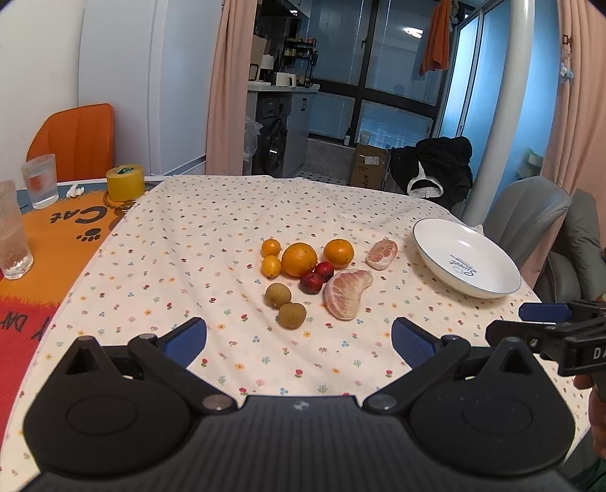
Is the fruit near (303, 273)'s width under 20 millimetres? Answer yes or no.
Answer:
No
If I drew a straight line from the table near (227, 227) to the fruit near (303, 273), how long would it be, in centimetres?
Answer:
About 15.3 centimetres
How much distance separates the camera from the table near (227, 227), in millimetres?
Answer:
About 418 millimetres
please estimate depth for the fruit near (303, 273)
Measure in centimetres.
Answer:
About 33.8 centimetres
